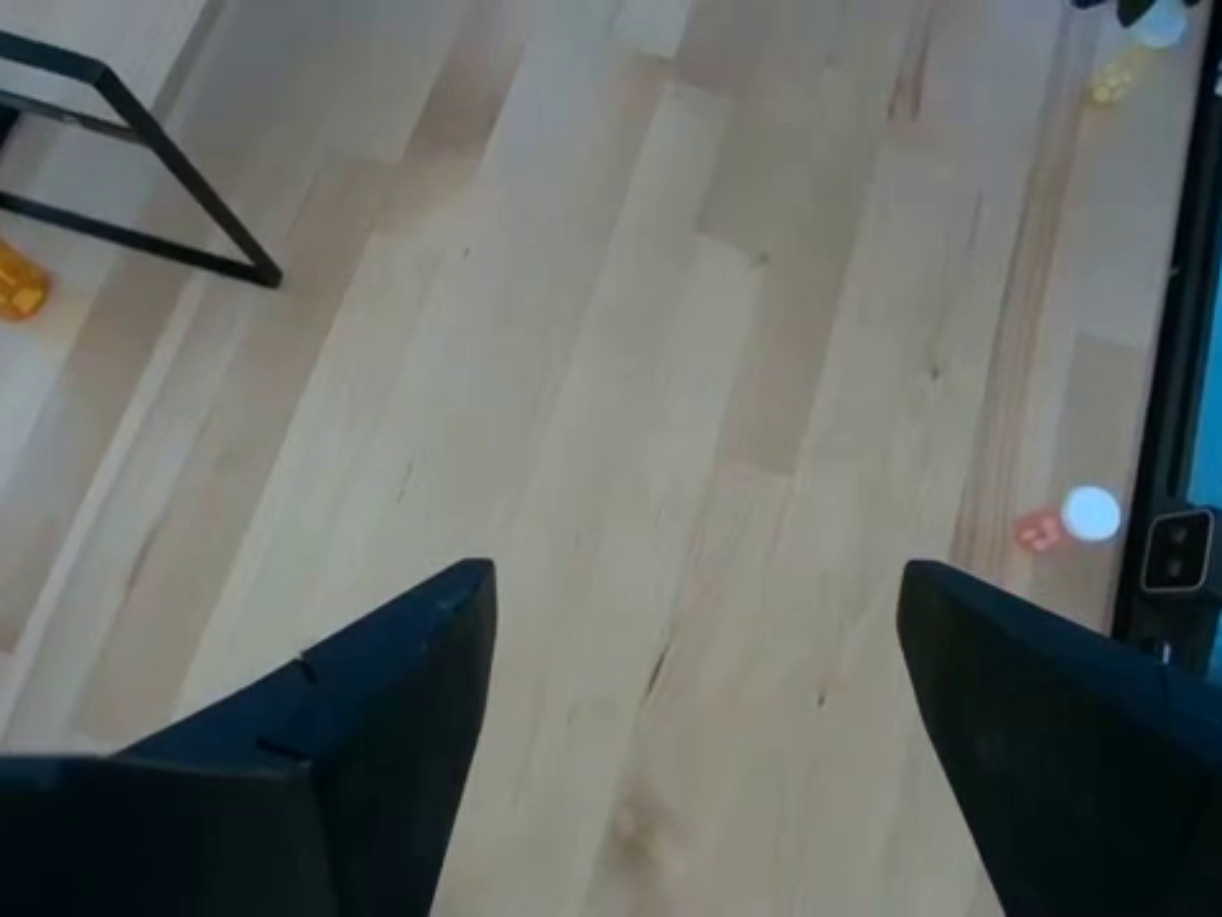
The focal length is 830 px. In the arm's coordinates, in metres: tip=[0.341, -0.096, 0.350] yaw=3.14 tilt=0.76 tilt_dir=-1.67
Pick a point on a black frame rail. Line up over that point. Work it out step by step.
Black frame rail: at (118, 92)
Going straight down, the gripper lands at: (579, 766)
Error right in the picture: about -0.197 m
Error up in the picture: about 0.242 m
Picture right, in the arm's axes = (cos(yaw), sin(yaw)) = (cos(3.14), sin(3.14)) = (-1.000, 0.002)
Picture up, in the arm's axes = (-sin(yaw), cos(yaw)) = (-0.002, -1.000)
Move = error right * picture right + error up * picture up = -0.197 * (-1.000, 0.002) + 0.242 * (-0.002, -1.000) = (0.197, -0.242) m
Goal = tip + move = (0.341, -0.096) + (0.197, -0.242) = (0.538, -0.338) m
Length of the move = sqrt(0.197^2 + (-0.242)^2) = 0.312 m
Already lined up (within 0.02 m)? 0.312 >= 0.02, so no
